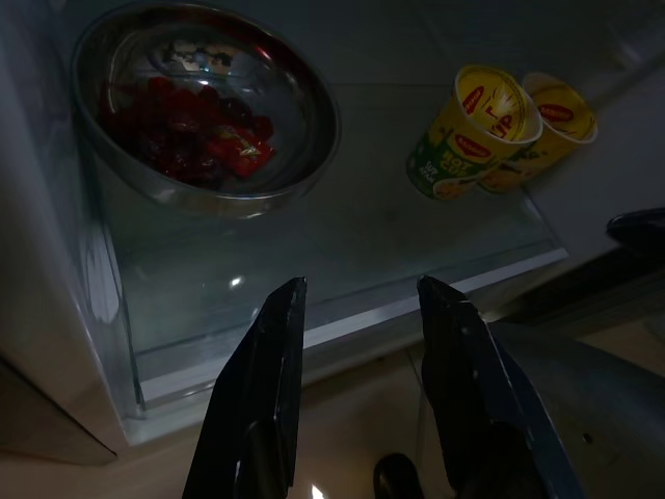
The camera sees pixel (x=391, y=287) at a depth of 40 cm.
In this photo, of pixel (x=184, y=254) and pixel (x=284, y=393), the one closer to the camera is pixel (x=284, y=393).
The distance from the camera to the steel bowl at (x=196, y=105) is 32 cm.
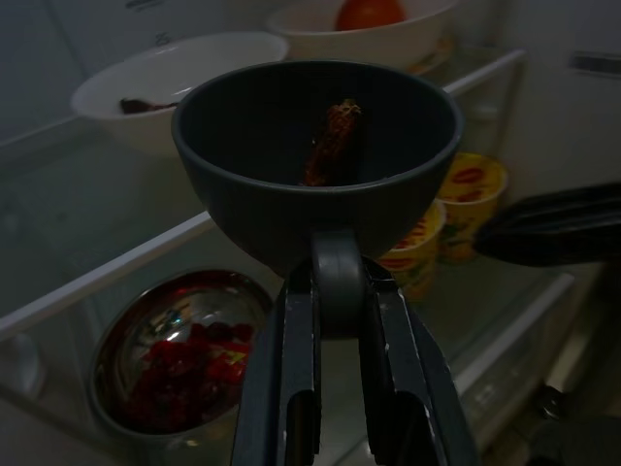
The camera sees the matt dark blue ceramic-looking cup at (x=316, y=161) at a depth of 18 cm.
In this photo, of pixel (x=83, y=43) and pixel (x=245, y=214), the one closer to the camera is pixel (x=245, y=214).
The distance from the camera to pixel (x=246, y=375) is 7 cm.
